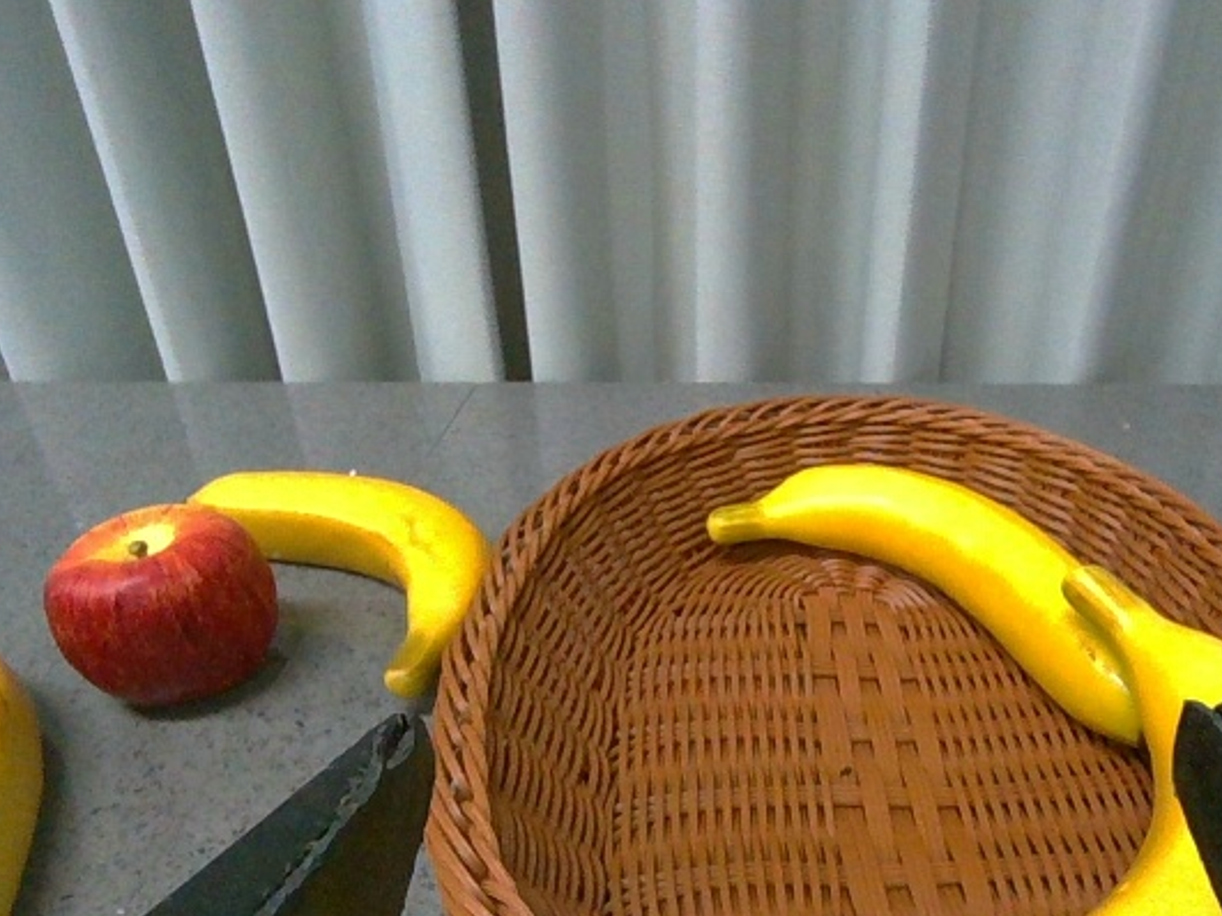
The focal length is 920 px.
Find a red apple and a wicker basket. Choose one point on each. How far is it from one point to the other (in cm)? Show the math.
Red apple: pixel (159, 604), depth ≈ 31.3 cm
Wicker basket: pixel (762, 806), depth ≈ 28.7 cm
Gap across the image ≈ 21.5 cm
Depth gap = 31.3 - 28.7 = 2.6 cm
Straight-line distance = sqrt(gap across the image^2 + depth gap^2) = sqrt(21.5^2 + 2.6^2) = 21.7 cm
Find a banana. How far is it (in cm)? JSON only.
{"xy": [385, 530], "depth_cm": 38.9}
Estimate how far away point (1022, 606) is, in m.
0.33
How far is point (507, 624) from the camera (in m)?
0.28
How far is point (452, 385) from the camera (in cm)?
63.4
